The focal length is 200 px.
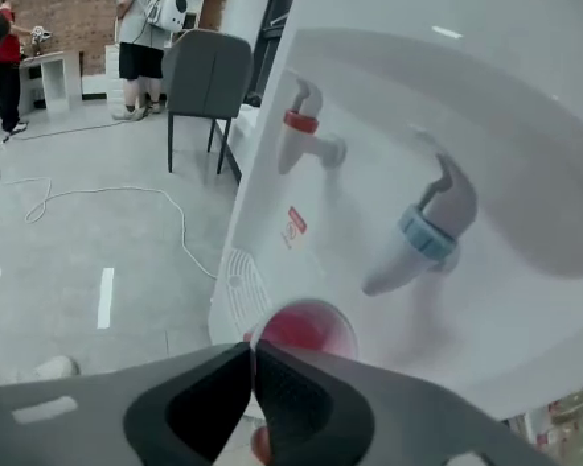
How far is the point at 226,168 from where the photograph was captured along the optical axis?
136.1cm

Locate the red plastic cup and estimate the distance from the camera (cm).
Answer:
[303, 330], 12.8 cm

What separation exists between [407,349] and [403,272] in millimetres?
73

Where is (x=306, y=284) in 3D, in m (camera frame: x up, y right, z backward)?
(-0.052, 0.016, -0.203)

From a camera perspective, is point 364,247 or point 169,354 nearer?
point 364,247

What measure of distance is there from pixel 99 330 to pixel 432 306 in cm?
78.5

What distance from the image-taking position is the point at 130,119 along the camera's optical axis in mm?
1475

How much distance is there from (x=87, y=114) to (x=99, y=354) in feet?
8.170

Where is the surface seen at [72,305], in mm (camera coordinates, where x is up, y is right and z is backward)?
(-241, -722, -401)

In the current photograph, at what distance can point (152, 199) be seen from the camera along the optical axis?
2.907ft

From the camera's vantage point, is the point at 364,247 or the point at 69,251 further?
the point at 69,251

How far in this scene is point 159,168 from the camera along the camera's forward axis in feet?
3.562

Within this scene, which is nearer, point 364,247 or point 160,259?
point 364,247

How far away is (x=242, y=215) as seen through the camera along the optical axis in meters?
0.266

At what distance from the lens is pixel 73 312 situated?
1.285ft

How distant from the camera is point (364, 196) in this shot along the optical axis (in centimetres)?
14.5

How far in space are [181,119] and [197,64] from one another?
1.390 m

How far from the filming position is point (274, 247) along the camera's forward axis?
0.829 feet

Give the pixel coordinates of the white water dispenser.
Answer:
(518, 102)
